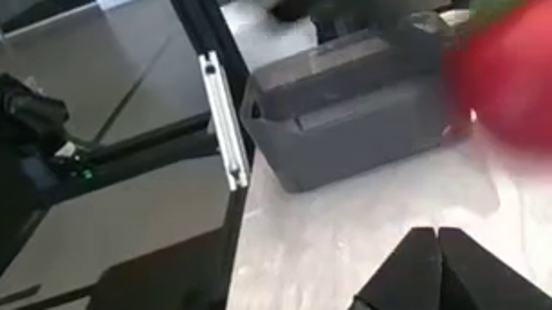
Does the spot at pixel (165, 94) or the spot at pixel (89, 211) sit farther from the camera? Answer: The spot at pixel (165, 94) is further.
How far does the camera sit from the spot at pixel (199, 47)? Answer: 0.639 meters.
which one is more distant the spot at pixel (520, 146) or the spot at pixel (248, 264) Answer: The spot at pixel (248, 264), by depth.
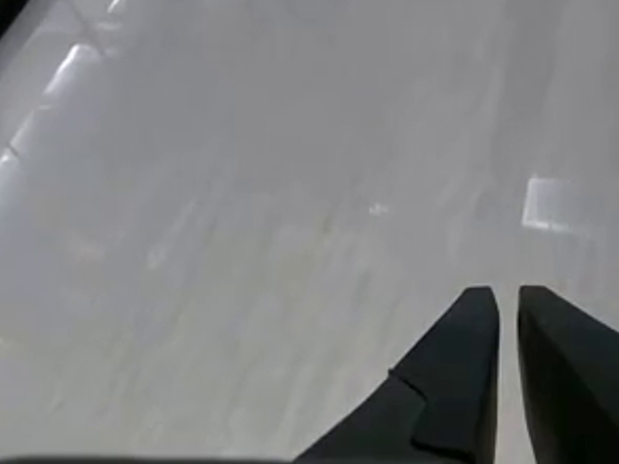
Does the spot at pixel (603, 70) or the spot at pixel (347, 38) sit farther from the camera? Answer: The spot at pixel (347, 38) is further.
How far does the camera sit from the spot at pixel (359, 40)? Answer: 0.361 meters.
which one is more distant the spot at pixel (116, 139) or the spot at pixel (187, 383) Answer: The spot at pixel (116, 139), by depth.
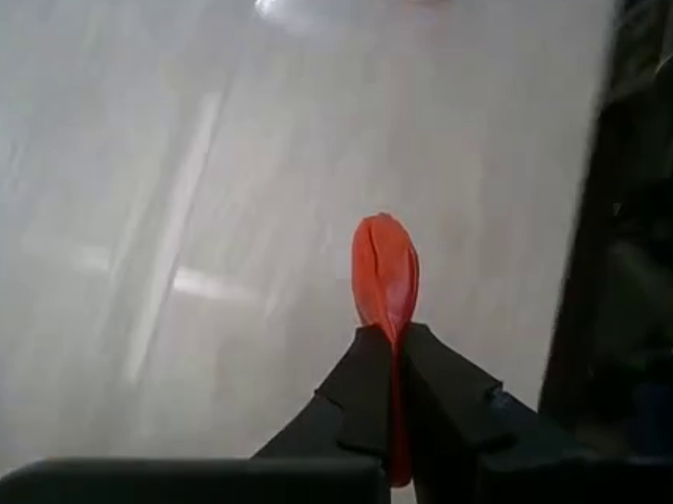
How far does the camera sit from the spot at pixel (558, 385)? Answer: 0.234 meters.
